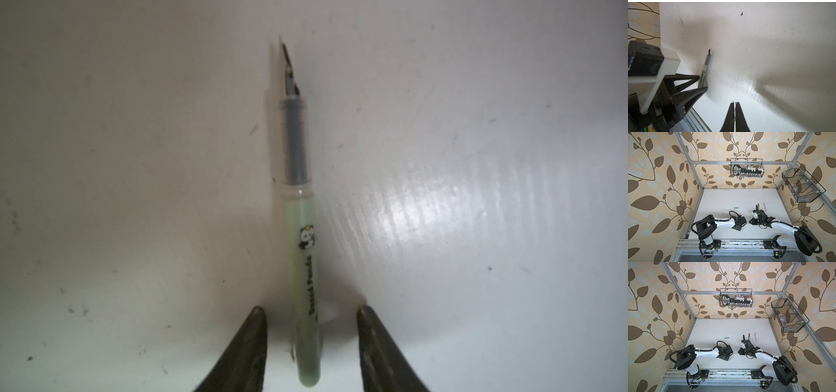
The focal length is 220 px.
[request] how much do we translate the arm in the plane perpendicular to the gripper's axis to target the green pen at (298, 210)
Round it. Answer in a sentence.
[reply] Depth aside, aligning with the green pen at (298, 210) needs a move of 0 inches left and 2 inches up.
